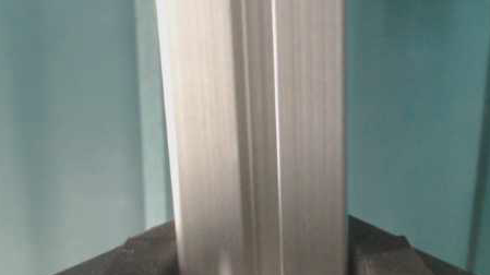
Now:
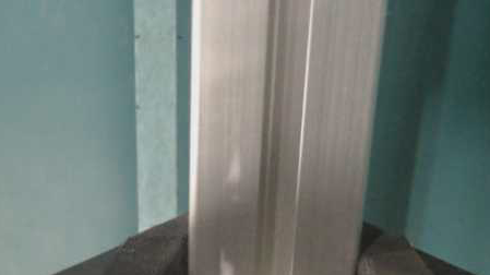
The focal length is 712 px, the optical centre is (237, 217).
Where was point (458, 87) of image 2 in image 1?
hidden
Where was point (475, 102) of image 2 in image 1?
hidden
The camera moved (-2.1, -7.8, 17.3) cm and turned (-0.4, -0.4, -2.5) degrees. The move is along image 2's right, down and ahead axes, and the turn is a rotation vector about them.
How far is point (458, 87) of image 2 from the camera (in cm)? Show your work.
Same point in image 1: hidden, so can't triangulate
Depth by eye: about 20.2 cm
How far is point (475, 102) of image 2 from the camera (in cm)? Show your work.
Same point in image 1: hidden, so can't triangulate
Depth by eye: about 20.3 cm
